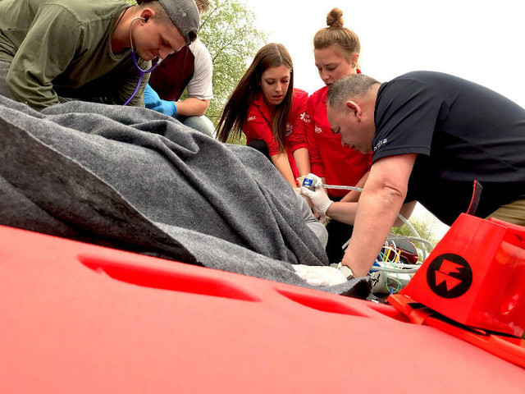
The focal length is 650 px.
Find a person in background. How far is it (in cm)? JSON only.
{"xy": [319, 129], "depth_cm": 282.7}
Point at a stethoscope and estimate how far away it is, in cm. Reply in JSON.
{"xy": [137, 65], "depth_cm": 233.7}
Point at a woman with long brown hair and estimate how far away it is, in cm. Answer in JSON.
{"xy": [270, 112], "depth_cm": 297.2}
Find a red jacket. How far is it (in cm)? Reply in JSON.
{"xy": [331, 148], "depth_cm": 280.0}
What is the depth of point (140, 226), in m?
1.329
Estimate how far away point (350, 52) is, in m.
2.660
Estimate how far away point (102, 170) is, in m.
1.471
